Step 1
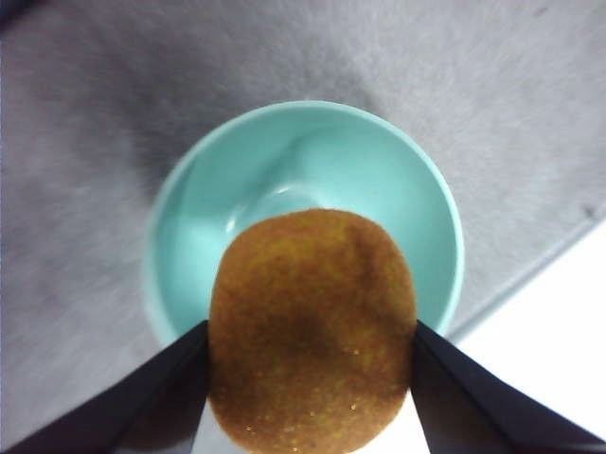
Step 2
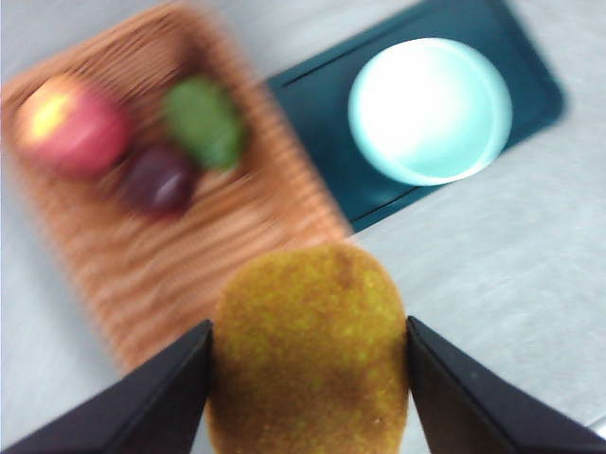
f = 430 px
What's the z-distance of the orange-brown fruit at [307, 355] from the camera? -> The range from the camera to the orange-brown fruit at [307, 355] is 10.3 cm.
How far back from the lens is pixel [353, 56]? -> From where the picture was taken, pixel [353, 56] is about 40.9 cm away.
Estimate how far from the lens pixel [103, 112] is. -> The z-distance from the camera to pixel [103, 112] is 32.6 cm.
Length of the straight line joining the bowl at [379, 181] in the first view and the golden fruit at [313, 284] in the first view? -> The bowl at [379, 181] in the first view and the golden fruit at [313, 284] in the first view are 9.7 cm apart.
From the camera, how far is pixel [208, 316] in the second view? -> Pixel [208, 316] in the second view has a depth from the camera of 37.8 cm.
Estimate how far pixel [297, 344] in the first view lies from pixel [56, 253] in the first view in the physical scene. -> The Euclidean distance from pixel [56, 253] in the first view to pixel [297, 344] in the first view measures 16.1 cm.
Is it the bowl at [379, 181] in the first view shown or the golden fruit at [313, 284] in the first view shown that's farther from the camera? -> Given the bowl at [379, 181] in the first view shown and the golden fruit at [313, 284] in the first view shown, the farther one from the lens is the bowl.
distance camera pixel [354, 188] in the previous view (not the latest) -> The z-distance from the camera to pixel [354, 188] in the previous view (not the latest) is 19.7 cm.
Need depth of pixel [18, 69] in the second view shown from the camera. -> The distance from the camera to pixel [18, 69] in the second view shown comes out to 39.8 cm.
